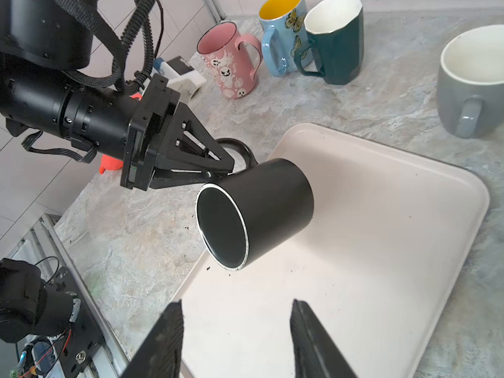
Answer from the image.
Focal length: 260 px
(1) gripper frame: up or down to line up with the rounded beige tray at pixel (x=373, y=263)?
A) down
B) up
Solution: A) down
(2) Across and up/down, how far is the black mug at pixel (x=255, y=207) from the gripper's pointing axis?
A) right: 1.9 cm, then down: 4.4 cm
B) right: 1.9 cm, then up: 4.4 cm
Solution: A) right: 1.9 cm, then down: 4.4 cm
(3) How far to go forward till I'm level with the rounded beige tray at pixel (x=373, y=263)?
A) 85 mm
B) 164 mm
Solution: B) 164 mm
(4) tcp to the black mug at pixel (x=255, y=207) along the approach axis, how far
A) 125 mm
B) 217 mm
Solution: A) 125 mm
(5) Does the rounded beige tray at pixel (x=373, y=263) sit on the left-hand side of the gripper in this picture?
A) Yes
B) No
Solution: B) No
